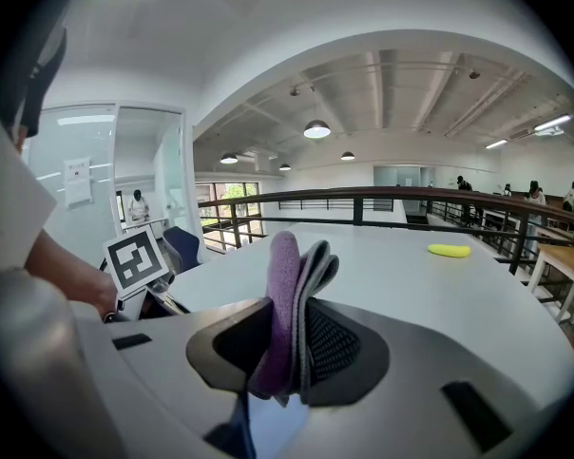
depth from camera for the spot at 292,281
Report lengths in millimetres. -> Approximately 103 millimetres.
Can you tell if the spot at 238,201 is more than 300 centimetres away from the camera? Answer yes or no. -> No.
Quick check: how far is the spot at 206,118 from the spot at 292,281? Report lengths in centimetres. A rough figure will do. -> Approximately 247 centimetres.
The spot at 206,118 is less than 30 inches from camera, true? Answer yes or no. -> No.
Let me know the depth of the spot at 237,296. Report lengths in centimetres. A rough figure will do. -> Approximately 31 centimetres.
